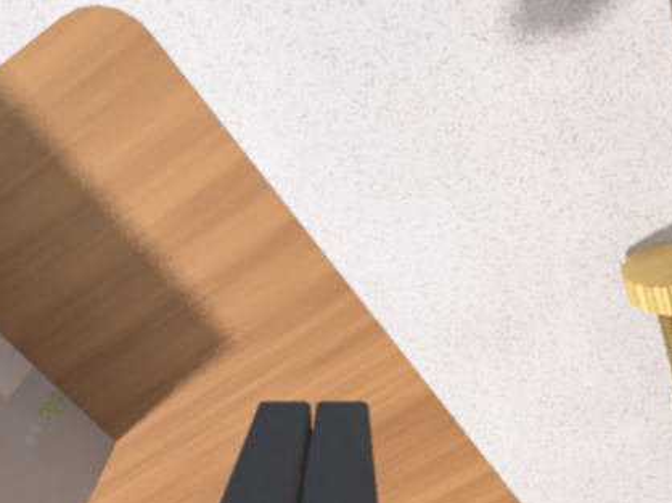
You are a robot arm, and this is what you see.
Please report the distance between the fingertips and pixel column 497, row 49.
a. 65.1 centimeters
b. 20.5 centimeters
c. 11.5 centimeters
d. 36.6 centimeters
c
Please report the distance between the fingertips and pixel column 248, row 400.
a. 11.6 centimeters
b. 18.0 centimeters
a
